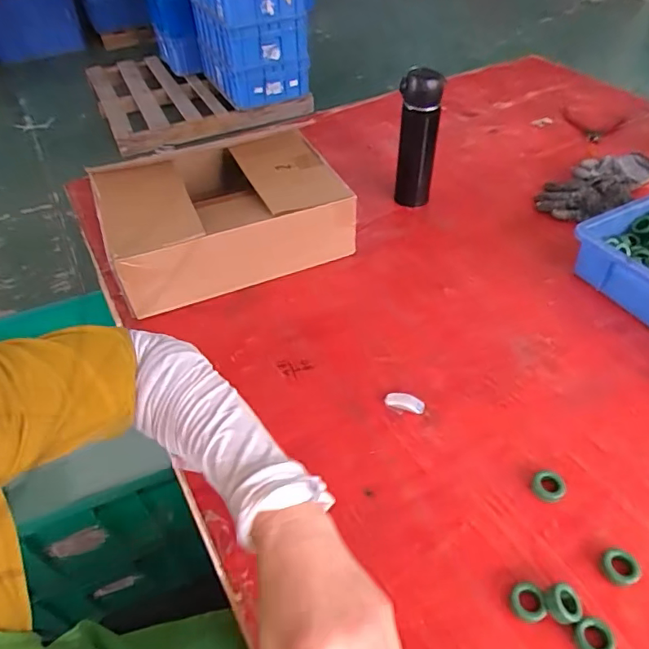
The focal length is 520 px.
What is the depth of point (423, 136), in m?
0.817
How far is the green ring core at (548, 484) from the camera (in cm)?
53.1
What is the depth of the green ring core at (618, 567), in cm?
47.7
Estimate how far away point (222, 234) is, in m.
0.706
